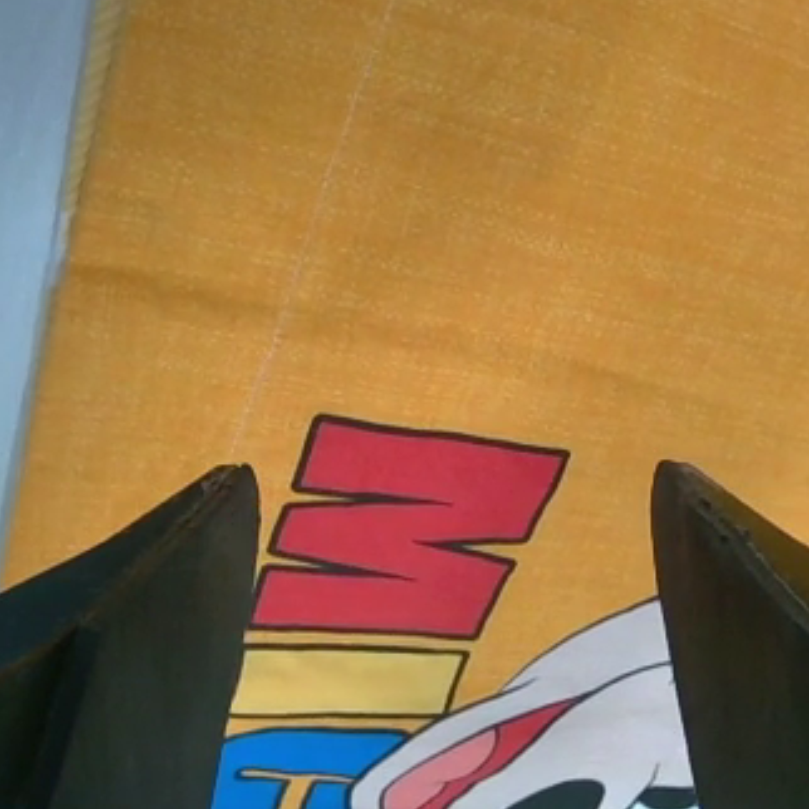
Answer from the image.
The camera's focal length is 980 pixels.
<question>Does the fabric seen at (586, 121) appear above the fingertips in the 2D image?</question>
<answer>Yes.</answer>
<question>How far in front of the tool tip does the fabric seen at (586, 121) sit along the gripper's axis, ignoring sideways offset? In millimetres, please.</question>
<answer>Approx. 103 mm.</answer>
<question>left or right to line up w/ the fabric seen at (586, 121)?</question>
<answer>Right.</answer>
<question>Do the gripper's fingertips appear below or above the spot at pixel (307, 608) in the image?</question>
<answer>Above.</answer>
